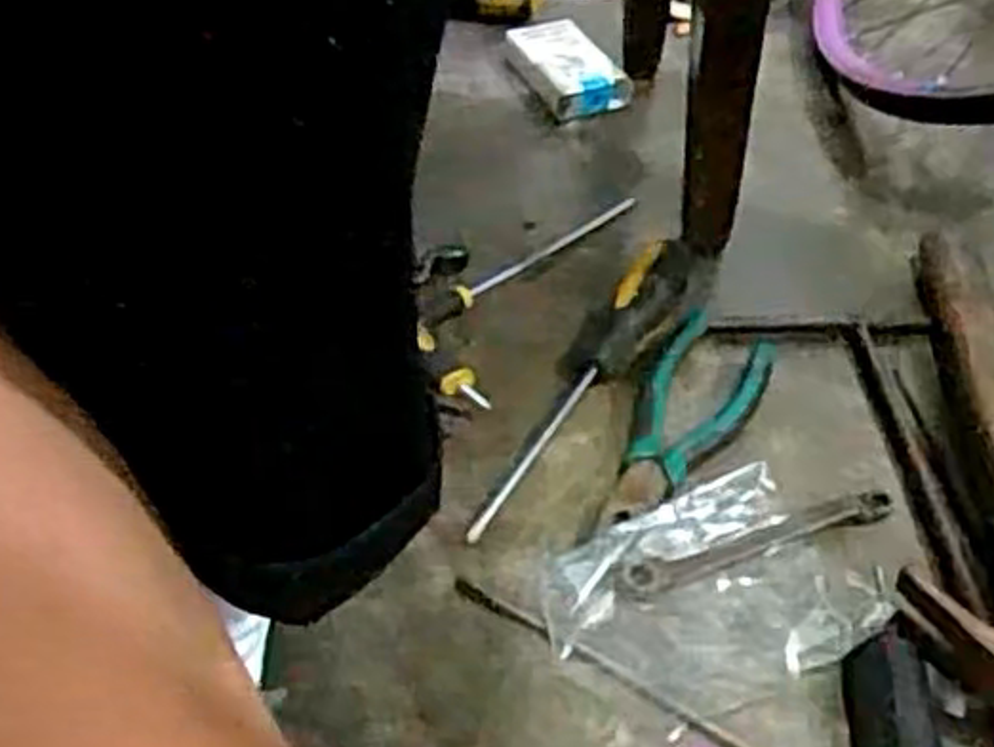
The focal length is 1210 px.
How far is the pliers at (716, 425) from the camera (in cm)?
61.2
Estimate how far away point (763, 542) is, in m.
0.566
